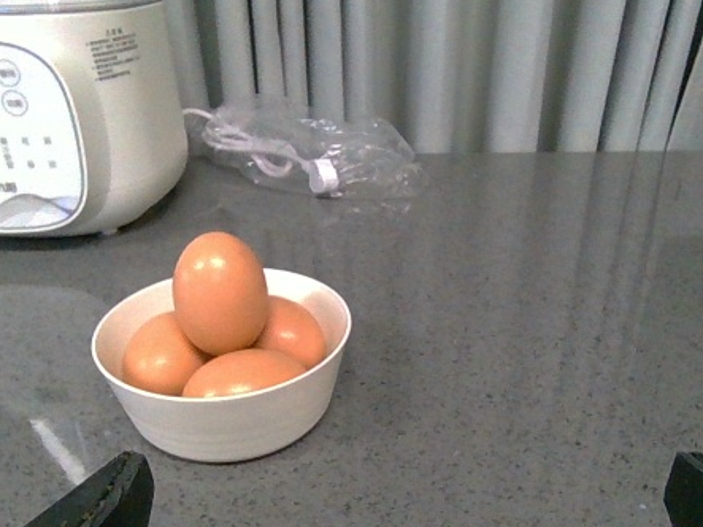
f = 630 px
From the wrist camera view, is the bowl at column 238, row 427 on the gripper's left side?
1: Yes
2: No
1
Advance the TCP 6.8 cm along its approach direction: would it remain short of the top egg at column 221, row 289?
1: No
2: Yes
2
What's the camera depth reading for the bowl at column 238, row 427?
1: 10.7 cm
2: 25.5 cm
3: 16.5 cm
4: 7.0 cm
2
Does the end effector need a leftward or rightward shift to align with the top egg at column 221, row 289?
1: left
2: right
1
